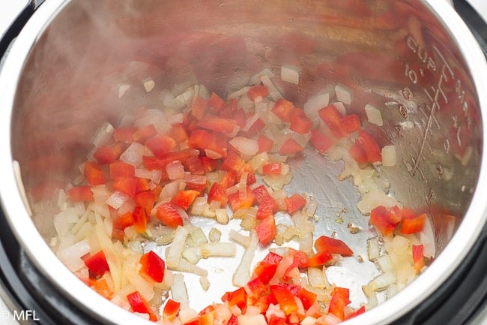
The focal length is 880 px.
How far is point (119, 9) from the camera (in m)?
0.459
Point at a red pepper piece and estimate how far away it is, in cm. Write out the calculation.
Location: (332, 246)
Endpoints: (315, 241), (353, 252)
Size in the image = √((353 − 315)² + (252 − 241)²) = 40 px
True size ≈ 2.2 cm
Distance from the camera = focal length × true size / size in the image = 880 × 2.2 / 40 = 48.4 cm
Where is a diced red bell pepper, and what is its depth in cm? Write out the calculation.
Location: (218, 124)
Endpoints: (198, 121), (237, 127)
Size in the image = √((237 − 198)² + (127 − 121)²) = 39 px
True size ≈ 2.3 cm
Distance from the camera = focal length × true size / size in the image = 880 × 2.3 / 39 = 51.9 cm
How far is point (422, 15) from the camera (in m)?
0.429
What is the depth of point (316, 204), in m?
0.509
